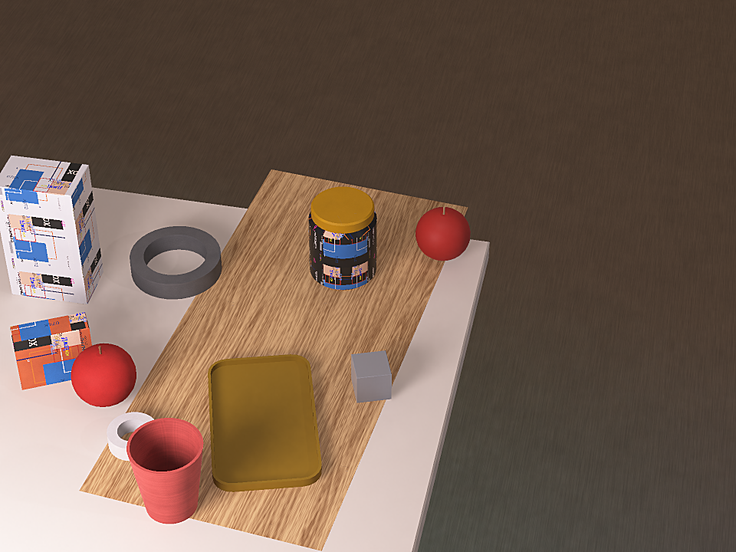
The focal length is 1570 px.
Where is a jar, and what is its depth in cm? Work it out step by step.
Pixel: (343, 238)
Edge pixels: (342, 186), (342, 289)
Size in the image = 289 - 186 = 103 px
Actual size ≈ 12.2 cm
Distance = focal length · actual size / size in the image = 1570 · 12.2 / 103 = 186.0 cm
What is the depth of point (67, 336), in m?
1.713
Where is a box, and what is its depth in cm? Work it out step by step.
Pixel: (49, 229)
Edge pixels: (39, 159), (58, 300)
Size in the image = √((58 - 39)² + (300 - 159)²) = 142 px
Actual size ≈ 17.3 cm
Distance = focal length · actual size / size in the image = 1570 · 17.3 / 142 = 191.3 cm
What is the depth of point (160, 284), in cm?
184.8
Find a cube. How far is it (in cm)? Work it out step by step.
Pixel: (371, 376)
Edge pixels: (368, 353), (374, 400)
Size in the image = √((374 - 368)² + (400 - 353)²) = 47 px
Actual size ≈ 5.2 cm
Distance = focal length · actual size / size in the image = 1570 · 5.2 / 47 = 173.7 cm
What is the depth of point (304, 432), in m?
1.693
